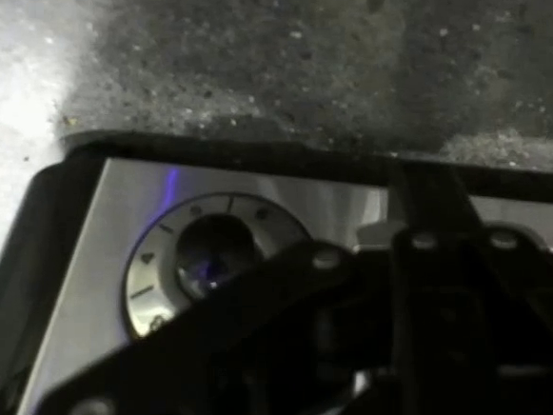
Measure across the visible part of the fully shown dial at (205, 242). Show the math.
Physical size ≈ 4.4 cm
Edge pixels: (123, 292), (273, 202)
Size in the image = √((273 - 123)² + (292 - 202)²) = 175 px
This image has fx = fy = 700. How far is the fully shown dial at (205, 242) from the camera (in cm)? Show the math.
Depth = focal length · physical size / size in the image = 700 · 4.4 / 175 = 17.6 cm
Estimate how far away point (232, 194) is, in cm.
19.2
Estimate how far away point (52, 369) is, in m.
0.167
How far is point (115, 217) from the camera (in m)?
0.192
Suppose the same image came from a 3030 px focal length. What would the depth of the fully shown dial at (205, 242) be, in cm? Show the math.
Depth = focal length · physical size / size in the image = 3030 · 4.4 / 175 = 76.2 cm
